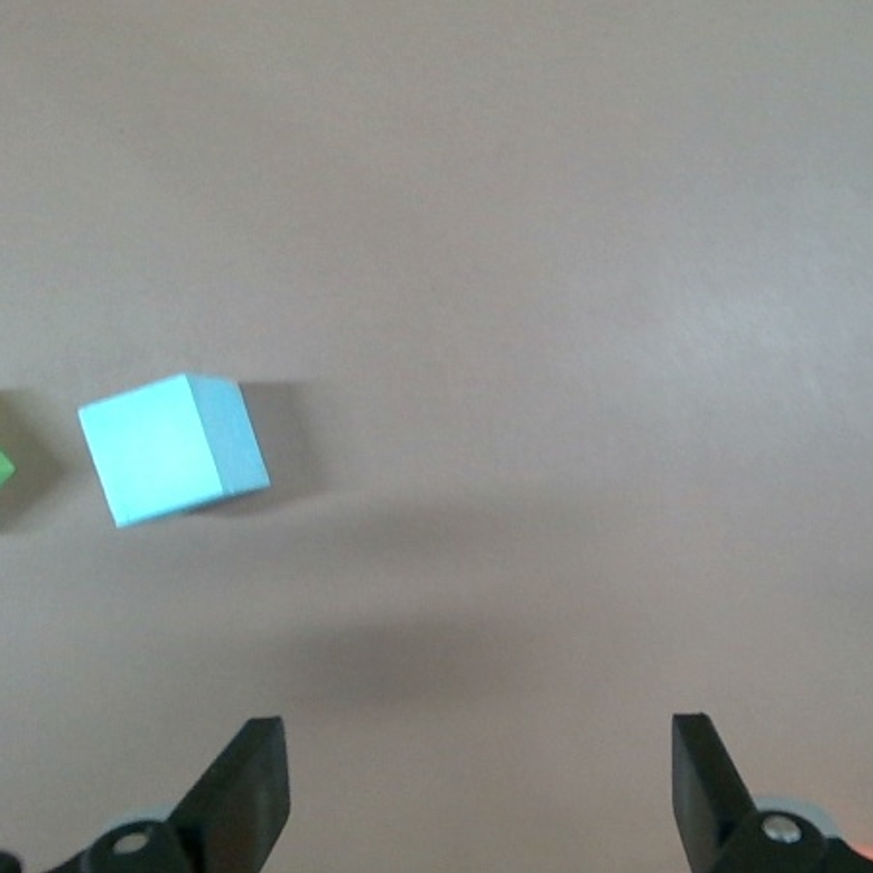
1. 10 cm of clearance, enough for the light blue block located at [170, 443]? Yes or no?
Yes.
